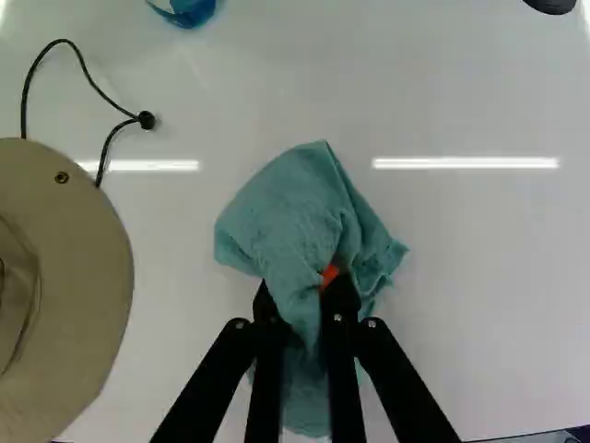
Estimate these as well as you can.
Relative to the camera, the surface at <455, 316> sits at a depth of 20.5 centimetres.
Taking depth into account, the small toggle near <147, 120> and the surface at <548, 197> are 42.1 centimetres apart.
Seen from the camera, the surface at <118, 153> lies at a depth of 23.3 centimetres.
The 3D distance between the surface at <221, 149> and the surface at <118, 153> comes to 11.2 centimetres.
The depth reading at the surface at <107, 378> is 20.3 centimetres.
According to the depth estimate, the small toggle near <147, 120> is 22.6 centimetres from the camera.
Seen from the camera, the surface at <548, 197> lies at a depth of 21.8 centimetres.
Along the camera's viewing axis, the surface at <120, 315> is 20.8 centimetres out.
